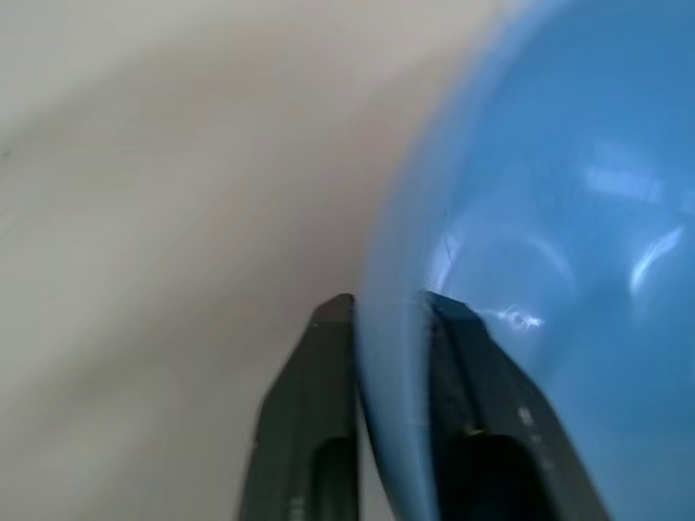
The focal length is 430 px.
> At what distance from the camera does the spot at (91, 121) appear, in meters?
0.101 m
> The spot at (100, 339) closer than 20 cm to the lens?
Yes
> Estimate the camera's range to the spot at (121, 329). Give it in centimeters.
9.6 cm
